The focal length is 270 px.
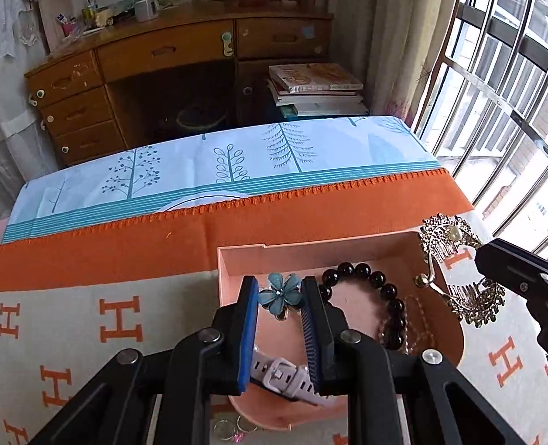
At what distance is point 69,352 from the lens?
0.577 ft

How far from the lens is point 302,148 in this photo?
0.340m

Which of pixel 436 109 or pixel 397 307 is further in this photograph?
pixel 436 109

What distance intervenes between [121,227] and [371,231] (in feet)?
0.877

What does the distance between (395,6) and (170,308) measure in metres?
0.721

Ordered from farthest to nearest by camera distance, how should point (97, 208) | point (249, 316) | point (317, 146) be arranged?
1. point (317, 146)
2. point (97, 208)
3. point (249, 316)

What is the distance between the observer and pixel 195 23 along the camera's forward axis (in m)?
0.663

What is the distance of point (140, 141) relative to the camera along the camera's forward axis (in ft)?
3.540

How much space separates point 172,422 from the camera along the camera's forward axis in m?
0.042

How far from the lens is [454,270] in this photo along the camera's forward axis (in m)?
0.236

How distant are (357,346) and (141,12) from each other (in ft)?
3.651

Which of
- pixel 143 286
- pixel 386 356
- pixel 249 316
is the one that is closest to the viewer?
pixel 386 356

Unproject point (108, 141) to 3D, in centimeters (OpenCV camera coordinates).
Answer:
(-68.9, -33.5, 92.6)

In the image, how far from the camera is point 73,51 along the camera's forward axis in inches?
23.20

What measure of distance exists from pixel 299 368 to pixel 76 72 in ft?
3.535

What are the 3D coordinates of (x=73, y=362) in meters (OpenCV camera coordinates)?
(-0.186, 0.131, 0.171)

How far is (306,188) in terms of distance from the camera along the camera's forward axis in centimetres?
29.5

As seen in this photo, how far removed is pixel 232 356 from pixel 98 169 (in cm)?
36.0

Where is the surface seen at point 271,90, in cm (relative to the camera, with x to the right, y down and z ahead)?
(-0.8, -40.9, 75.9)

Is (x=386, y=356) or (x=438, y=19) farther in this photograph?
(x=438, y=19)

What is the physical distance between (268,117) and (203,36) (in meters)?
0.369

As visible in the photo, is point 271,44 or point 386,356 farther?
point 271,44

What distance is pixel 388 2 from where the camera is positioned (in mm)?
440
